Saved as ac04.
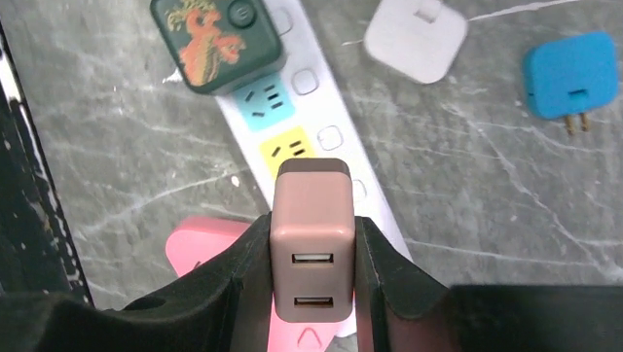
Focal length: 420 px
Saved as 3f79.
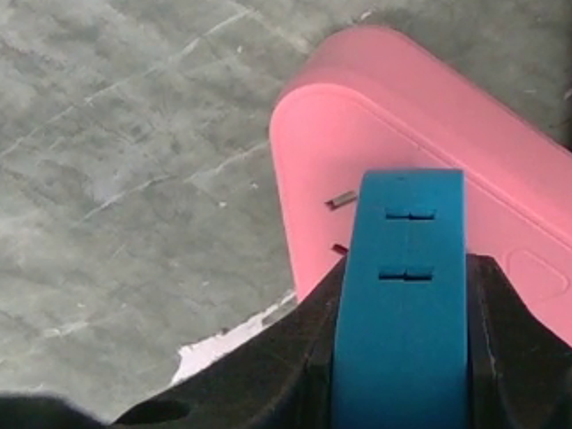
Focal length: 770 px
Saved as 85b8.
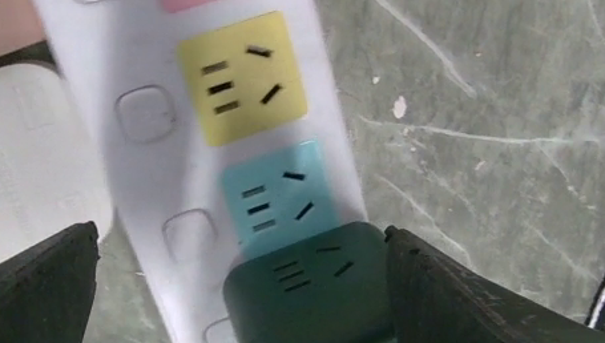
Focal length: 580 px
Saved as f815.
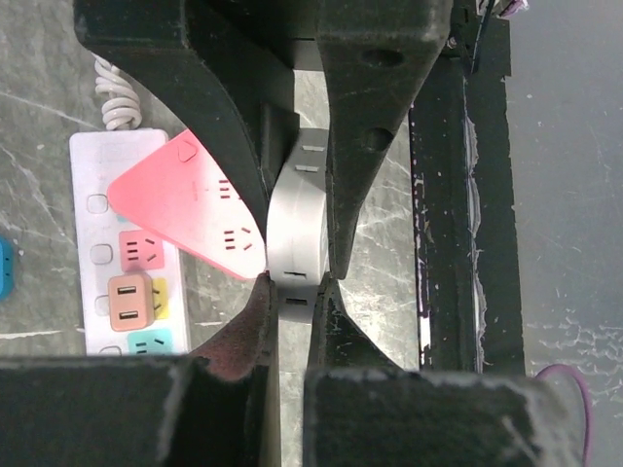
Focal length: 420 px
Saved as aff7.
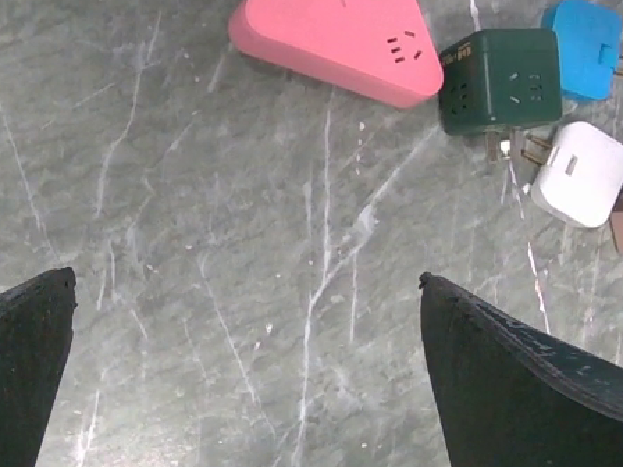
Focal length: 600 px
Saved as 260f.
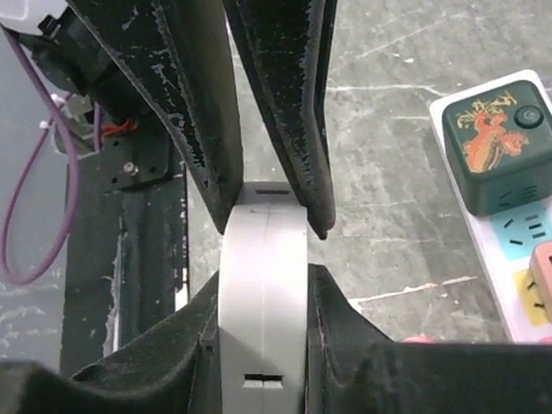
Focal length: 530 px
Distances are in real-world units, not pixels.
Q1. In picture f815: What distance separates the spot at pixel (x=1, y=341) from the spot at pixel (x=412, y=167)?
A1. 40.9 centimeters.

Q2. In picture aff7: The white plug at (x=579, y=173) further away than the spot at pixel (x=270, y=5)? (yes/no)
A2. Yes.

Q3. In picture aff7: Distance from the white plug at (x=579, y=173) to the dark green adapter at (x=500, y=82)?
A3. 10.7 centimeters.

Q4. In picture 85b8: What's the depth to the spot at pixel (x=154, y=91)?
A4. 16.7 centimeters.

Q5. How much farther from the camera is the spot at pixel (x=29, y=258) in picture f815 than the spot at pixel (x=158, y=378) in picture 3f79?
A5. 13.8 centimeters.

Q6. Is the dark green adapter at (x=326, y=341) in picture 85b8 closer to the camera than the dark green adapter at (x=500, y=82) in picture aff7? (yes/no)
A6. Yes.

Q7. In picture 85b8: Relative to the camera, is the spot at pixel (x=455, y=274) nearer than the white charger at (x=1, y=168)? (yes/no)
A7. Yes.

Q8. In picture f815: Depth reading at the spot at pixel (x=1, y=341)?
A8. 35.6 centimeters.

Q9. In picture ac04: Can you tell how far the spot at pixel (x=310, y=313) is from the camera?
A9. 13.5 centimeters.

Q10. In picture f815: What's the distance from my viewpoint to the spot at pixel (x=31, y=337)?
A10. 36.0 centimeters.

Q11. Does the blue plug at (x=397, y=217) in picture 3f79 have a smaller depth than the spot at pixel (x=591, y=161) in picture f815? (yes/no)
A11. Yes.

